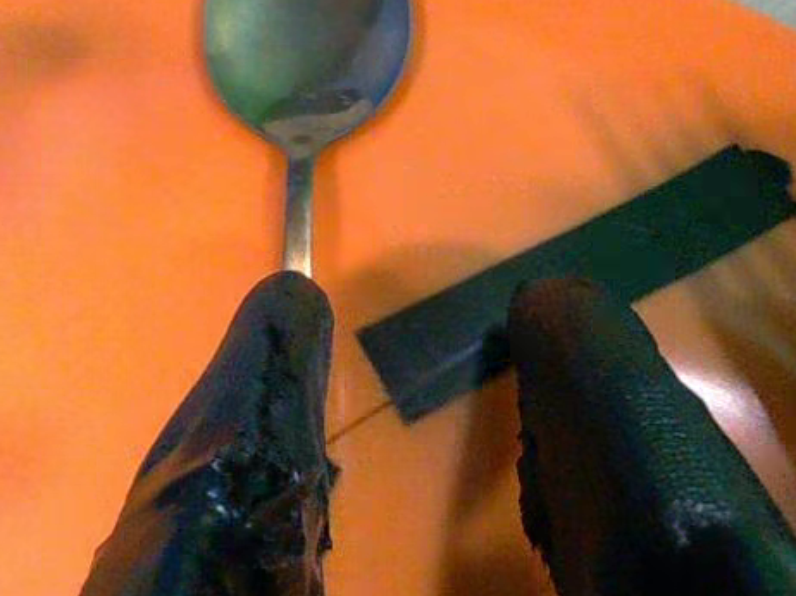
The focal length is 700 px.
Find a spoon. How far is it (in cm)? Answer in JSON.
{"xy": [309, 2], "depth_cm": 12.7}
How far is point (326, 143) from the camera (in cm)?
12.2
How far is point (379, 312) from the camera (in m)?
0.109
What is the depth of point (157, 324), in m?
0.110
